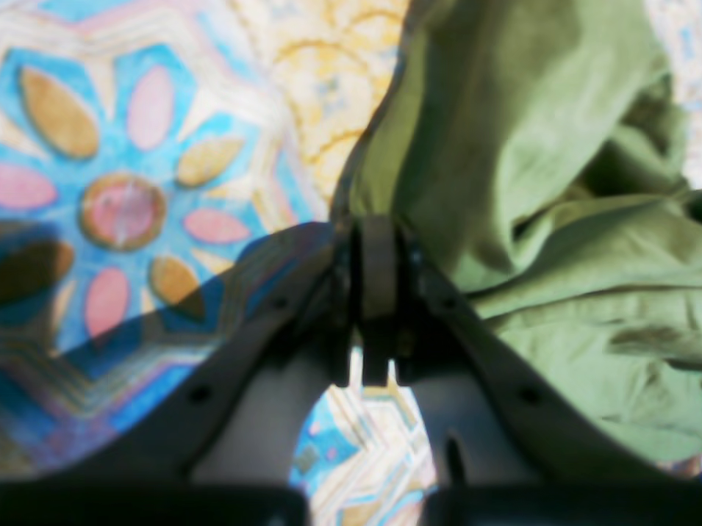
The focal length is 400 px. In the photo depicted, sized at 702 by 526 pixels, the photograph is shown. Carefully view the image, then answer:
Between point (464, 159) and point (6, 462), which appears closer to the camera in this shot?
point (6, 462)

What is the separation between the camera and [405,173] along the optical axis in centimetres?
12.9

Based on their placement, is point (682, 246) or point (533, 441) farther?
point (682, 246)

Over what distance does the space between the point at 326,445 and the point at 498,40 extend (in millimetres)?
142

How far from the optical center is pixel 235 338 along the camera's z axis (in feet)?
0.256

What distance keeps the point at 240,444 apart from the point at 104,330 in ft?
0.168

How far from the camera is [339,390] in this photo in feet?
0.440

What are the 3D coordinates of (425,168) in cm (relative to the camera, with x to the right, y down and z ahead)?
(2.4, -3.1, 12.9)

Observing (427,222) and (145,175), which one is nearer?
(145,175)

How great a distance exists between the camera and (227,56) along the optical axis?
10.3 centimetres

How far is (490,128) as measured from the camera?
12.0cm

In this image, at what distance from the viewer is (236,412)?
0.206ft

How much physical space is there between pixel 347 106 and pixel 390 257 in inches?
2.15

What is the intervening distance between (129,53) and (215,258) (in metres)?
0.050

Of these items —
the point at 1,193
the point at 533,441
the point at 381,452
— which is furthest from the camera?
the point at 381,452

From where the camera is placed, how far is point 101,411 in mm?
97

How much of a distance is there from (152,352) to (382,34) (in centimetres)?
11.6

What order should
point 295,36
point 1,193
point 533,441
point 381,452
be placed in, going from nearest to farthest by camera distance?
point 533,441 → point 1,193 → point 295,36 → point 381,452

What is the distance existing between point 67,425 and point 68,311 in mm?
26

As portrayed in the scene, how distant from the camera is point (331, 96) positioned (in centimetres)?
12.1

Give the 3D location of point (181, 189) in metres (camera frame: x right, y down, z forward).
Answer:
(-0.041, -0.018, 0.101)

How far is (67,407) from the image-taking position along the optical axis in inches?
3.65

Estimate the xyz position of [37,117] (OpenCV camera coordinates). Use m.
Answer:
(-0.063, -0.029, 0.084)
